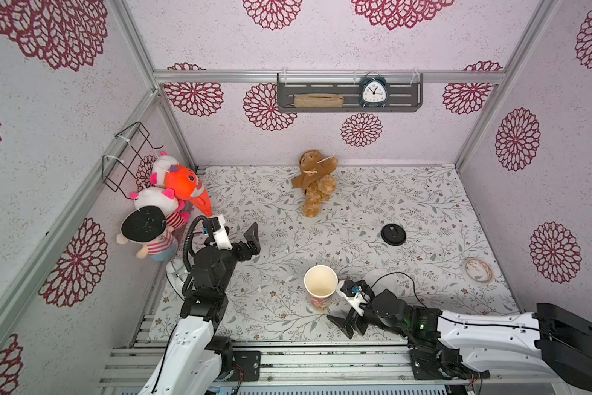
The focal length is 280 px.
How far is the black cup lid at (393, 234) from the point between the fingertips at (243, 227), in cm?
53.0
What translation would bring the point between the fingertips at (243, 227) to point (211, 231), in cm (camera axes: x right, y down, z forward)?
-3.9, -1.0, -14.8
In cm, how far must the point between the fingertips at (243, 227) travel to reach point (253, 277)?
20.9
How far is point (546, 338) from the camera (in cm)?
44.6
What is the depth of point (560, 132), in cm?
77.0
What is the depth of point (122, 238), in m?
0.77
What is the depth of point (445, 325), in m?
0.58
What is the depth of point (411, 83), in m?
0.95
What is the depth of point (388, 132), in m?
1.16
